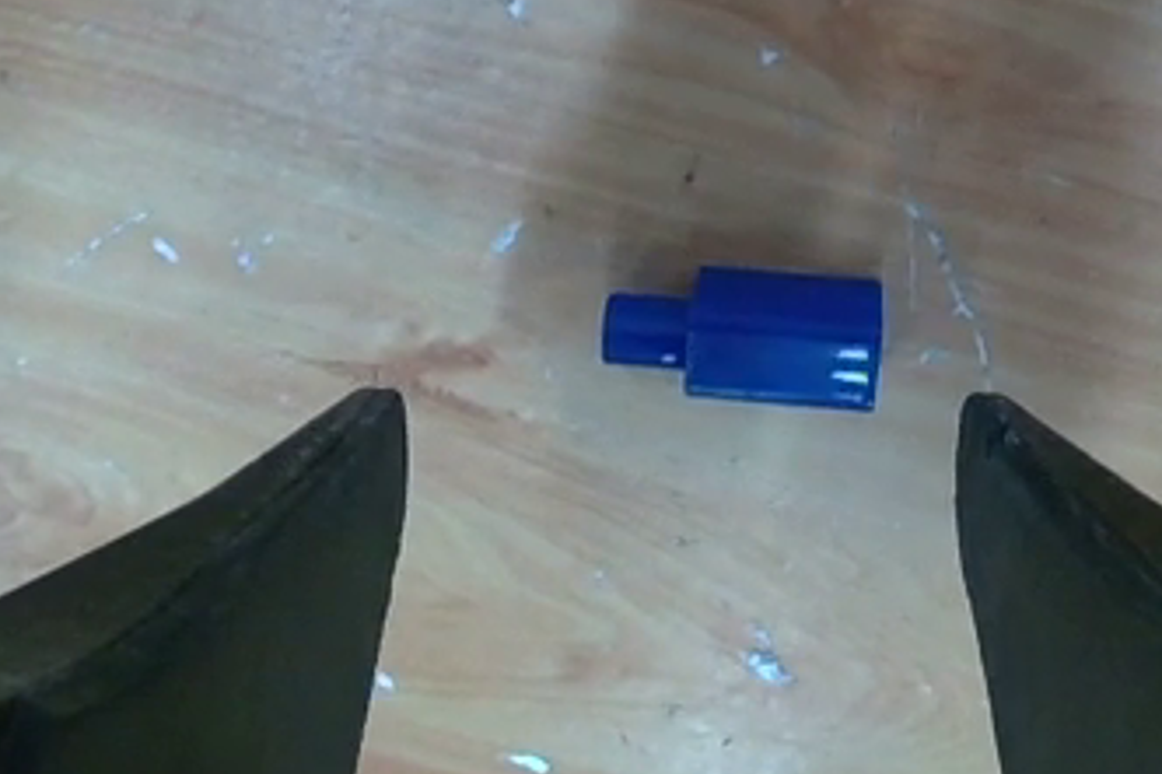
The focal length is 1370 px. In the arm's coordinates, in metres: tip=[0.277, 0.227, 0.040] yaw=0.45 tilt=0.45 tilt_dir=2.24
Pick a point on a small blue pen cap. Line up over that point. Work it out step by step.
Small blue pen cap: pixel (757, 337)
Where the gripper would land: (650, 352)
Offset right in the picture ≈ 0.012 m
Offset up in the picture ≈ 0.003 m
Picture right, in the arm's axes = (cos(yaw), sin(yaw)) = (cos(0.45), sin(0.45)) = (0.900, 0.435)
Picture up, in the arm's axes = (-sin(yaw), cos(yaw)) = (-0.435, 0.900)
Move = offset right × picture right + offset up × picture up = 0.012 × (0.900, 0.435) + 0.003 × (-0.435, 0.900) = (0.009, 0.008) m
New position = tip + move = (0.277, 0.227) + (0.009, 0.008) = (0.286, 0.235) m
Length of the move = √(0.009² + 0.008²) = 0.012 m
Lined up to begin with (within 0.02 m)? 0.012 < 0.02, so yes
